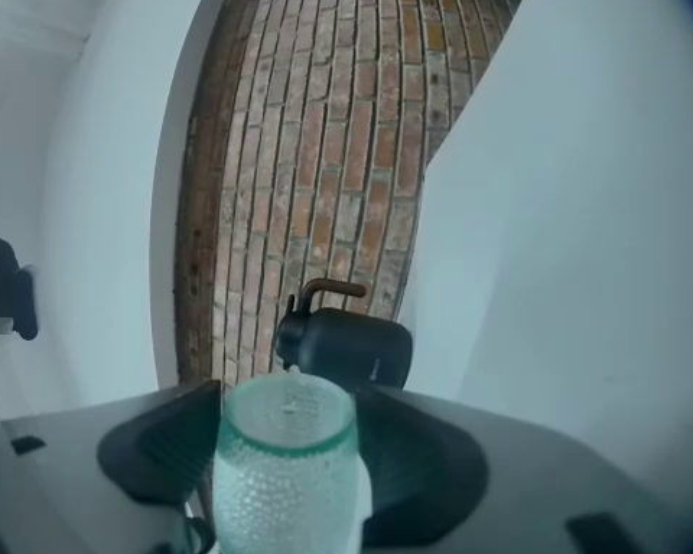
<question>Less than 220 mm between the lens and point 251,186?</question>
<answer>no</answer>
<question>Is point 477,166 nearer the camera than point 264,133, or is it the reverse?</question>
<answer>point 477,166</answer>
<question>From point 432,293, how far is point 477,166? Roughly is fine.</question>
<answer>167 mm</answer>
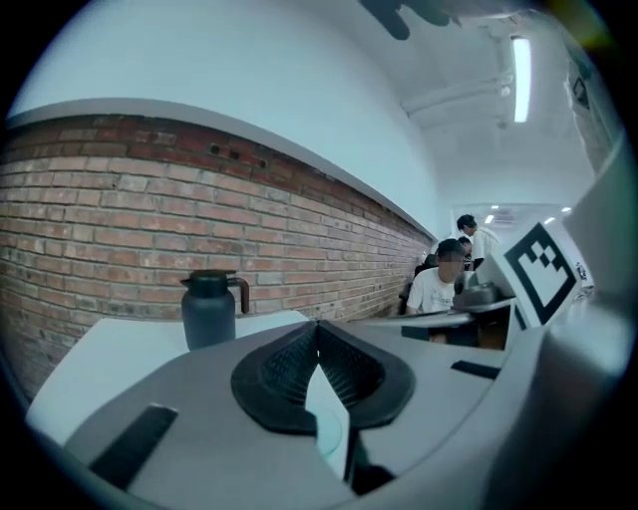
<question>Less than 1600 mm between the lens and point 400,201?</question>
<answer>yes</answer>
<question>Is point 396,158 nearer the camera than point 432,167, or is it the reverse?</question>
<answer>point 396,158</answer>
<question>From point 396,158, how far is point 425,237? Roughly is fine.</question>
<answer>1507 mm</answer>
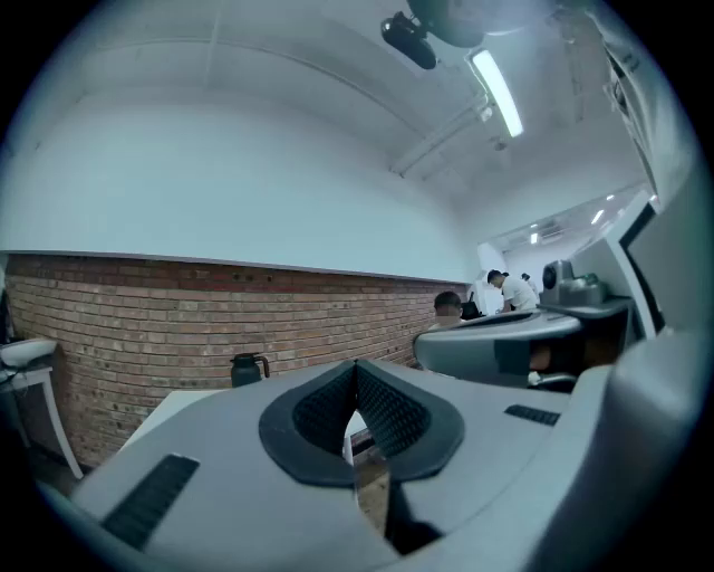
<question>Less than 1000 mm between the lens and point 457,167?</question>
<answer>no</answer>
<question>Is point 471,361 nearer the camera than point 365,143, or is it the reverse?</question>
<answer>point 471,361</answer>
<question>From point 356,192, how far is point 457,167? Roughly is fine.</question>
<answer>2076 mm</answer>
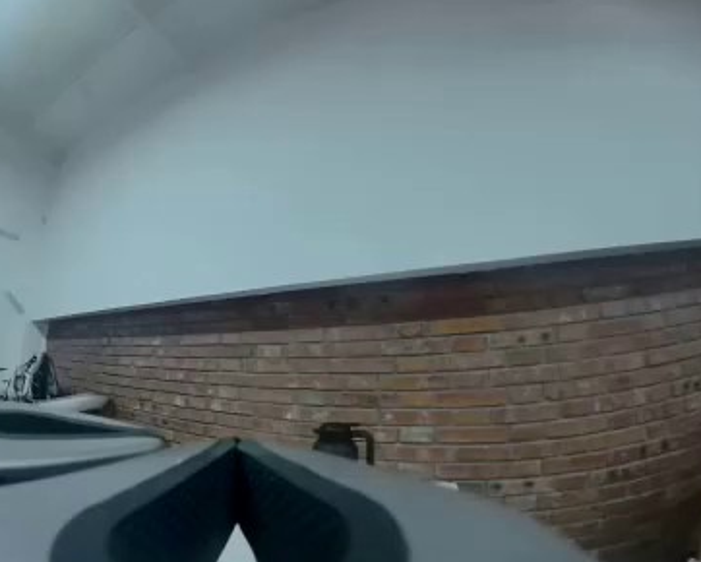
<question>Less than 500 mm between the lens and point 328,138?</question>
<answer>no</answer>
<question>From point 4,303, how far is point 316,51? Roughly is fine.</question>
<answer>2772 mm</answer>
